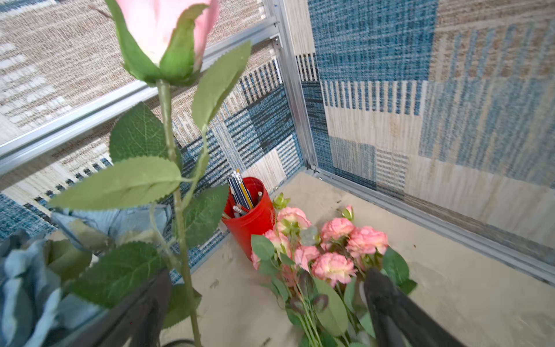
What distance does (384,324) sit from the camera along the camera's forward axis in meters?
0.082

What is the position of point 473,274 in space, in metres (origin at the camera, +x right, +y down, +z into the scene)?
(0.327, 0.157, 0.308)

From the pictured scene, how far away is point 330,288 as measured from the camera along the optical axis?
29.4cm

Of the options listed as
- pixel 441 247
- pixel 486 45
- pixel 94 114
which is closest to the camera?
pixel 486 45

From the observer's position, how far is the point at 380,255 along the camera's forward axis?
1.042 feet

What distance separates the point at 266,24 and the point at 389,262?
49.1 centimetres

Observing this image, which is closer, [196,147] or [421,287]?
[421,287]

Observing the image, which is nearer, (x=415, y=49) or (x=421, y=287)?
(x=415, y=49)

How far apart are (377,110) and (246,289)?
1.449ft

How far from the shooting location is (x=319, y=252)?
0.370 meters

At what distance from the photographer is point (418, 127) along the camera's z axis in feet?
1.183

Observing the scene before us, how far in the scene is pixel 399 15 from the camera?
28.8 centimetres

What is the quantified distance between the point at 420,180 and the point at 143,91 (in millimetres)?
563

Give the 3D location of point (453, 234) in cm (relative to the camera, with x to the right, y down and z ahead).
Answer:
(35.9, 11.9, 37.4)

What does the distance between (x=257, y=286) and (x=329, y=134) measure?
15.87 inches

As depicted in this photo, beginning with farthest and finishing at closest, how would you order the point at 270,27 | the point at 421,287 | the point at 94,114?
1. the point at 270,27
2. the point at 421,287
3. the point at 94,114

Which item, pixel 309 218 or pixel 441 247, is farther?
pixel 309 218

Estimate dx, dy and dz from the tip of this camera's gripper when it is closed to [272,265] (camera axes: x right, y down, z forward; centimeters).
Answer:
(0.7, 10.7, 24.0)

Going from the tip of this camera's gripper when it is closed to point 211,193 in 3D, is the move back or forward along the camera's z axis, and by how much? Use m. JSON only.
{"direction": "forward", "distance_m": 0.056}

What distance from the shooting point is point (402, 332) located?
0.070 metres

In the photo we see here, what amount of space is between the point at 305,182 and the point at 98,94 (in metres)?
0.493

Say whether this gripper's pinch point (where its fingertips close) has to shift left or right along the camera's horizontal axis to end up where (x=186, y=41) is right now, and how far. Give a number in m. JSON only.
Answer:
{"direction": "left", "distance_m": 0.042}

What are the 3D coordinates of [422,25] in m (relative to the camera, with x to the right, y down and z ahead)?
(0.219, -0.190, 0.274)

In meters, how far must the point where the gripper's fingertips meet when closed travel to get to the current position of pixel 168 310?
0.158

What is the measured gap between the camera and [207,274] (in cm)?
45.8

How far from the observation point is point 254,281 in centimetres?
40.8

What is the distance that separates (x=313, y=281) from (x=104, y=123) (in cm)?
42.4
